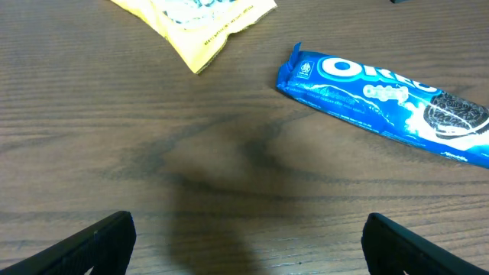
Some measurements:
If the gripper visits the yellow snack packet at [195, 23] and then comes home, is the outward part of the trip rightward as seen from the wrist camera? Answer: no
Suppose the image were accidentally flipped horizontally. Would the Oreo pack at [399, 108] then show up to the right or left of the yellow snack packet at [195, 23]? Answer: left
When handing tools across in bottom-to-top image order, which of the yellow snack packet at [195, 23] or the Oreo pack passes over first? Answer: the Oreo pack
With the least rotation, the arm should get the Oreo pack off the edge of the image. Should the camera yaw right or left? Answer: left
